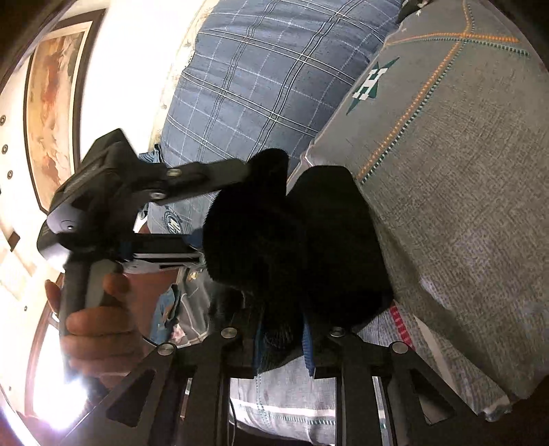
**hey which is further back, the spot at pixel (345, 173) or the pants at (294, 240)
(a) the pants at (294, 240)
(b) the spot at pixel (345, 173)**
b

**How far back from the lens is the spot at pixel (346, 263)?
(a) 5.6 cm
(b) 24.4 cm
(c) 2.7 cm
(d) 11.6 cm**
d

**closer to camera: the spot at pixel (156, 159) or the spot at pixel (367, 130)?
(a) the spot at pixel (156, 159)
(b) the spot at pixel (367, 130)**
b

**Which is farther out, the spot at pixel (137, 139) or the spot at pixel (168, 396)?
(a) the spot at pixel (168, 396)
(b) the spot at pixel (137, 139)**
b

